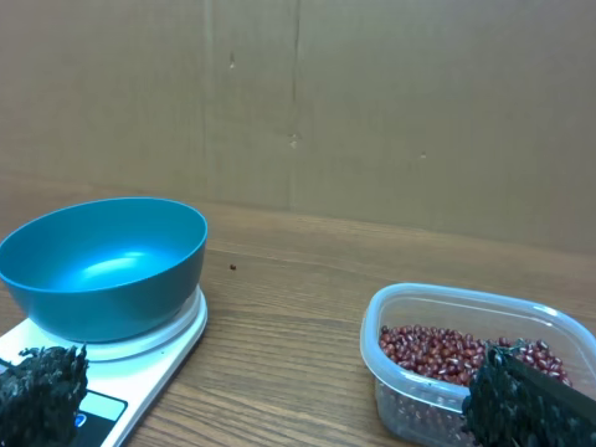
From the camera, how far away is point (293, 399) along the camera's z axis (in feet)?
1.03

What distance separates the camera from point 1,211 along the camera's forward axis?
0.61m

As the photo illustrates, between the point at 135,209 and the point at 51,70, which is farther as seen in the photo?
the point at 51,70

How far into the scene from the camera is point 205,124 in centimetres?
63.4

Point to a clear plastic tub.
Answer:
(426, 388)

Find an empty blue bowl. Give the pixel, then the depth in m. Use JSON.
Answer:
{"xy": [102, 263], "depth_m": 0.394}

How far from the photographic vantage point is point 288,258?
1.693 feet

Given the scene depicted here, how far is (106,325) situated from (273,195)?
39.7 centimetres

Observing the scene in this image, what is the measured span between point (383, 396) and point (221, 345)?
6.14 inches

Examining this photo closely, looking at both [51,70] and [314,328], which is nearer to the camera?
[314,328]

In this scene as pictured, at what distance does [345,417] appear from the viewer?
0.30 meters

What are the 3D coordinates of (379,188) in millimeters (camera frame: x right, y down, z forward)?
(120, -52, 603)

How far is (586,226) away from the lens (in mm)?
552

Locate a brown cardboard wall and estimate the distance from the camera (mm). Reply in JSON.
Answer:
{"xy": [388, 112], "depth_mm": 561}

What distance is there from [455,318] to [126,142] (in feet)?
1.93

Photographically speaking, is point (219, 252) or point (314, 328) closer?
point (314, 328)

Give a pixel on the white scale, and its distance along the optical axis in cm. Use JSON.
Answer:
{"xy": [155, 383], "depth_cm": 29.7}

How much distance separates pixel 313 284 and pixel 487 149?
0.30m

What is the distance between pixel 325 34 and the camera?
543 mm

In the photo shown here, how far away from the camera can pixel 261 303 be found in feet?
1.40

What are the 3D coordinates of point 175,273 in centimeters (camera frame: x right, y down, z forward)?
(-9.0, 3.7, 29.5)
